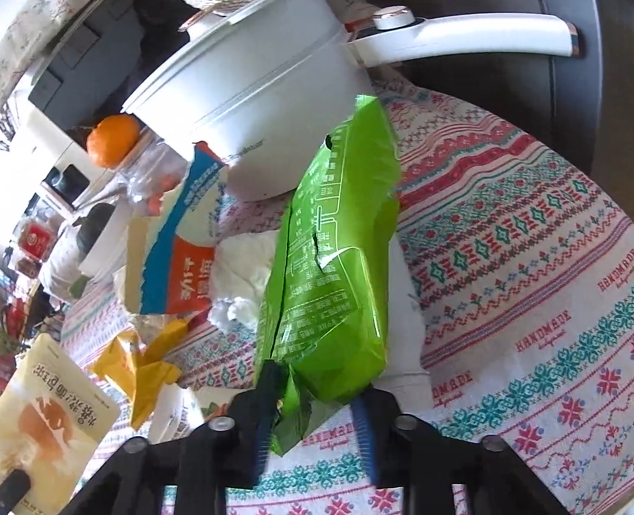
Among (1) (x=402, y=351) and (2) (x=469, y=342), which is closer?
(1) (x=402, y=351)

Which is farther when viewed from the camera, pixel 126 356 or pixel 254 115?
pixel 126 356

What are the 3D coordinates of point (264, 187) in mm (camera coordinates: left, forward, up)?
(50, 274, 68)

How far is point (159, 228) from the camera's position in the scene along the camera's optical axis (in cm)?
17.1

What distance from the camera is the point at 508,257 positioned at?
15.6 cm

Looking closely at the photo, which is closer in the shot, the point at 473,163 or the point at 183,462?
the point at 183,462

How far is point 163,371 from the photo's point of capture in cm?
22.6

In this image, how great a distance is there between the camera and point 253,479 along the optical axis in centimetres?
5.9

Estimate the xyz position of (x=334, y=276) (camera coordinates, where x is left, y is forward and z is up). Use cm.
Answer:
(-0.6, 10.3, -0.7)

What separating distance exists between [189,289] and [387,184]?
6.23 inches

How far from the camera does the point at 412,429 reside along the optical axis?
71 mm

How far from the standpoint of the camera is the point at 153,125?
0.229 meters

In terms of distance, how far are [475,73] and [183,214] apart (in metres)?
0.441

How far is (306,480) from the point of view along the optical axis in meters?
0.141

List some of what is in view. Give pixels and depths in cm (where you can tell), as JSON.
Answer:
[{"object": "white bottle", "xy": [408, 335], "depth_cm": 12.9}, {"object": "green snack bag", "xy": [332, 268], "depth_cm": 10.4}, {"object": "long handle", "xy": [465, 34]}]

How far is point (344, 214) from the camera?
0.106 meters

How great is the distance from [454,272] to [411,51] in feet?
0.609

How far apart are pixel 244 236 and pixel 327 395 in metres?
0.160
